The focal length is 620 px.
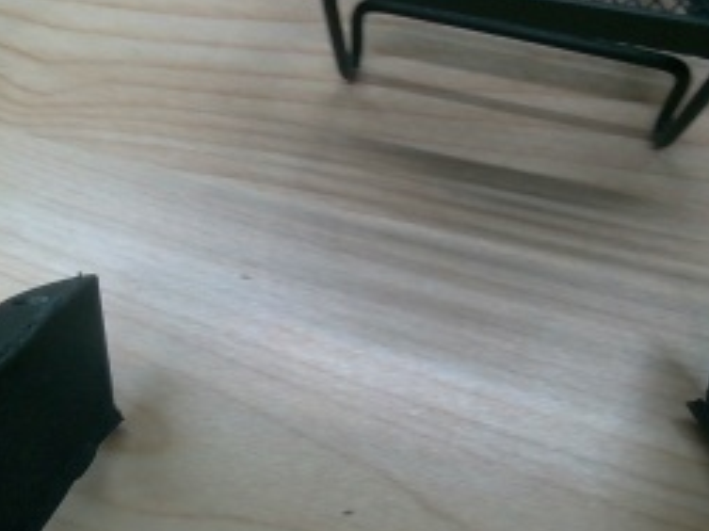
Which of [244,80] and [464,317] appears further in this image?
[244,80]

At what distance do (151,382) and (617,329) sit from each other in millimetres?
77

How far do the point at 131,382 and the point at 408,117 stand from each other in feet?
0.234

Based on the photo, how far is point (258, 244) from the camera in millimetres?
111

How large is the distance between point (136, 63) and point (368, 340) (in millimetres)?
81

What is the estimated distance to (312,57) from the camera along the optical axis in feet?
0.429

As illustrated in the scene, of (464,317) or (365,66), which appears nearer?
(464,317)

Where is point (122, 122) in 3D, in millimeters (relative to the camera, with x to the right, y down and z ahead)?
(-47, -29, 125)

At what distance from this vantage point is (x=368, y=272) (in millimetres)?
108

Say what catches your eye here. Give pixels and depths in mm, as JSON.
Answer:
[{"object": "table", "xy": [326, 244], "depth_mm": 110}]

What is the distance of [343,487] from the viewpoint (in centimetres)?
9.2

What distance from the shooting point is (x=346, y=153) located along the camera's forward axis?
11.9 centimetres

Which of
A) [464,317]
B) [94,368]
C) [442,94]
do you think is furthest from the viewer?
[442,94]

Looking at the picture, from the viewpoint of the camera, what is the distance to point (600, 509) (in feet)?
0.292

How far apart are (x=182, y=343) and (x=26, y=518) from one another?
40mm

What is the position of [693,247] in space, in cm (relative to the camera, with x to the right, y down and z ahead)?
(6.0, -0.3, 10.8)

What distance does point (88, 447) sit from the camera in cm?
7.8

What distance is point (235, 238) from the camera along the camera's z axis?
0.112m
